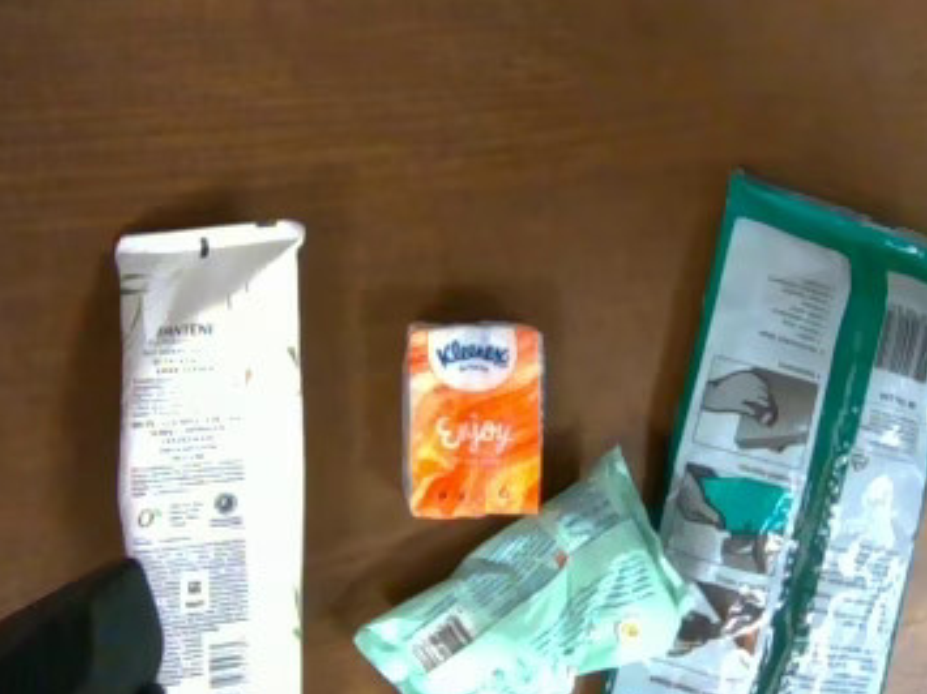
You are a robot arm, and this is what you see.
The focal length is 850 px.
Q1. From the camera's spot, on which side of the white tube should I tell someone to look for the soft light green packet @ column 565, row 598, right or left?
A1. Right

Q2. If someone at the camera is told to take the rightmost of the two, which do they pick, the soft light green packet @ column 565, row 598 or the white tube?
A2. The soft light green packet

Q3. If the picture were flipped upside down, would the white tube be above the soft light green packet @ column 565, row 598?
A3. No

